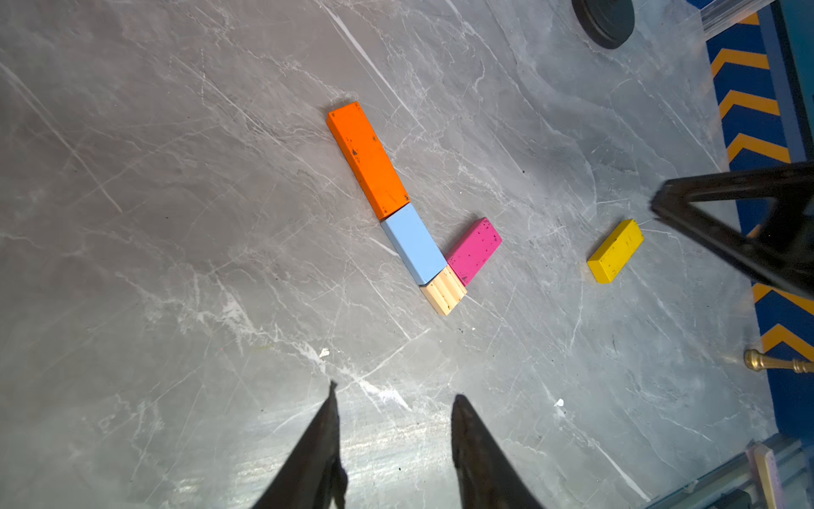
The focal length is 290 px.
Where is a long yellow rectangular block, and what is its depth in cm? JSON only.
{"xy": [616, 250], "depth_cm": 33.5}
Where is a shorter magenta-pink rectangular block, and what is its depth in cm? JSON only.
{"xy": [473, 250], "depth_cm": 25.9}
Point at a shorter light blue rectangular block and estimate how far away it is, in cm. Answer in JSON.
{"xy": [413, 244], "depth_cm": 23.7}
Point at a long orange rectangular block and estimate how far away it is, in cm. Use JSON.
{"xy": [367, 158], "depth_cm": 23.1}
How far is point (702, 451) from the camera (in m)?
0.373
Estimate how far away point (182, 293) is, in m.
0.187
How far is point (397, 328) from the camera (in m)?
0.238
